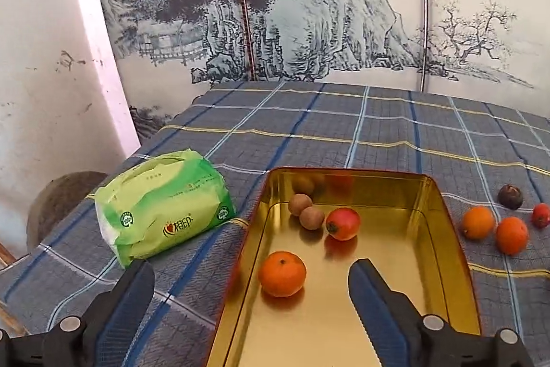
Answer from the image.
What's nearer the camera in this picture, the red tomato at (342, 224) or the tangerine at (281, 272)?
tangerine

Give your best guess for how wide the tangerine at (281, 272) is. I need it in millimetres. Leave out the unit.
37

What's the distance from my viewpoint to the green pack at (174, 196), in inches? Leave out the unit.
11.1

